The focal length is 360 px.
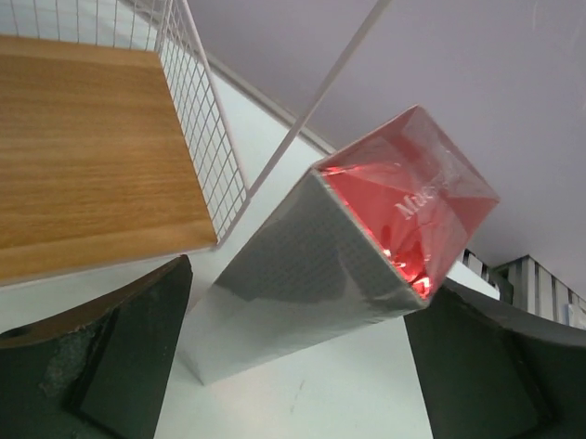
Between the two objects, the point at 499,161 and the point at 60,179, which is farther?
the point at 499,161

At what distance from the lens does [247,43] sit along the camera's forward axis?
0.391 m

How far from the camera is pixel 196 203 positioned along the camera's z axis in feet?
0.882

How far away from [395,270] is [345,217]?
1.5 cm

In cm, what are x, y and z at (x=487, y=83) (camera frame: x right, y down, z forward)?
(17.6, -12.3, 32.5)

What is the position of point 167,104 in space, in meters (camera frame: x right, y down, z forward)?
(-0.103, -0.095, 0.299)

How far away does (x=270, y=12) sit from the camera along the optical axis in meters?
0.362

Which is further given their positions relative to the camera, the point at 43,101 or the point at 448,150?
the point at 43,101

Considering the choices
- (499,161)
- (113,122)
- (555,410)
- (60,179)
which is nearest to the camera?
(555,410)

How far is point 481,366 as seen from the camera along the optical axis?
83mm

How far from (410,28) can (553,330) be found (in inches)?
12.52

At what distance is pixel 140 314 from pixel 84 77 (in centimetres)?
24.6

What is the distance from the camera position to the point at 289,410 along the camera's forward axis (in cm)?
24.1

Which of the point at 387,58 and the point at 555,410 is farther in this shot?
the point at 387,58

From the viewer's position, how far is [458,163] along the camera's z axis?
100 millimetres

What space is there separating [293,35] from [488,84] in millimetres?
193

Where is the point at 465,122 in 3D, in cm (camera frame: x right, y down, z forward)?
(17.1, -9.6, 35.7)

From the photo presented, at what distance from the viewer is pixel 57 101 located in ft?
0.844

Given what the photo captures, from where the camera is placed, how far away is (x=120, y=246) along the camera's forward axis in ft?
0.764

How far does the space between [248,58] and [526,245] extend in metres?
0.388

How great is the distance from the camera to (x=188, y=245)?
0.835ft

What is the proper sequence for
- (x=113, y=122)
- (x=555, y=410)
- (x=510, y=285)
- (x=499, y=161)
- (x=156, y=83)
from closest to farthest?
1. (x=555, y=410)
2. (x=113, y=122)
3. (x=156, y=83)
4. (x=499, y=161)
5. (x=510, y=285)

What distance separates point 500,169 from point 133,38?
14.83 inches
